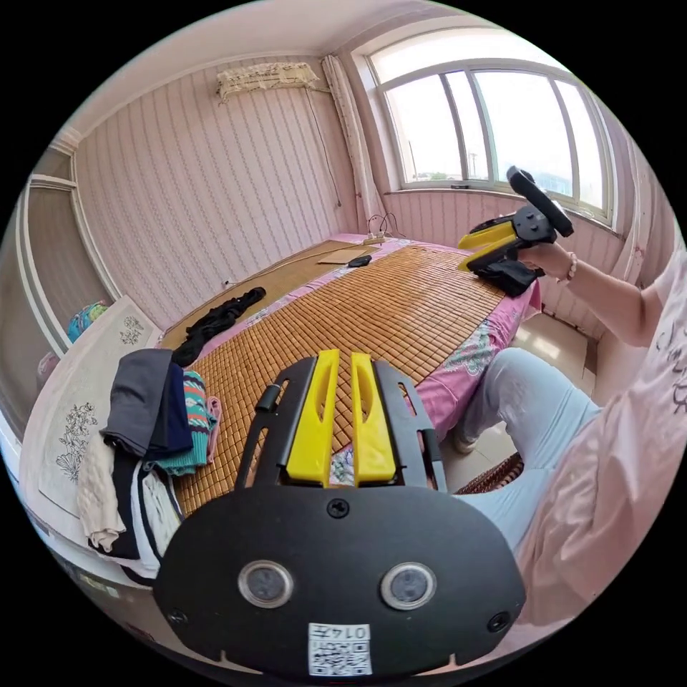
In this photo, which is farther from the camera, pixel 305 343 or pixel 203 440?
pixel 305 343

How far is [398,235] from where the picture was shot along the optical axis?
2322mm

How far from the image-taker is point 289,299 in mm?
1273

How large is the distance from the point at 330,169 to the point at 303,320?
88.70 inches

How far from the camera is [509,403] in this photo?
0.428 meters

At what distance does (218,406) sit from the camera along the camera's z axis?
2.275 ft

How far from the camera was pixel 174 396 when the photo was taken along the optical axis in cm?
49.9

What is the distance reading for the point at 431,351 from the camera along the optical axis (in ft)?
2.213

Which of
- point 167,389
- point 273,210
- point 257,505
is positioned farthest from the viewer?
point 273,210

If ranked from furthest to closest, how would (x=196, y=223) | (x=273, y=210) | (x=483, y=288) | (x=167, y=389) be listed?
(x=273, y=210) > (x=196, y=223) > (x=483, y=288) > (x=167, y=389)

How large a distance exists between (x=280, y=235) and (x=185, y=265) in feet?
3.643

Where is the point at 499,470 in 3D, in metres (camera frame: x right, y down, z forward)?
(0.515, 0.400, 0.481)

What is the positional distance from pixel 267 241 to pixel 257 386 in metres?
1.914

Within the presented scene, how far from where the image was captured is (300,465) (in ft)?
0.205

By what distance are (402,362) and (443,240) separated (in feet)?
6.382

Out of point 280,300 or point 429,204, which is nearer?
point 280,300

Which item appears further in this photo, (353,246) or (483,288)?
(353,246)

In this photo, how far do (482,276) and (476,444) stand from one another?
934 mm

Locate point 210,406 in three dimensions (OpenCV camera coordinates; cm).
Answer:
(-52.5, 21.7, 66.0)

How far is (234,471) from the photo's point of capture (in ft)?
1.650

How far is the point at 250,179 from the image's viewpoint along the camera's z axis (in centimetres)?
151.3

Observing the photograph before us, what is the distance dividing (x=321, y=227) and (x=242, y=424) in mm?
2420

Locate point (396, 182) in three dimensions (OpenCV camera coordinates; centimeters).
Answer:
(63.0, -208.7, 194.6)
